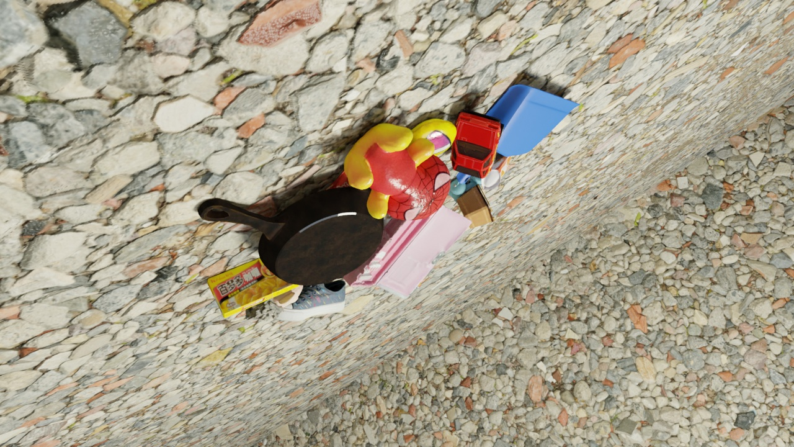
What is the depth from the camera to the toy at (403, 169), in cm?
91.8
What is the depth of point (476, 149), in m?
0.993
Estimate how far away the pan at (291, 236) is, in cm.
93.1
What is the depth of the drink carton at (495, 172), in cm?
125.6
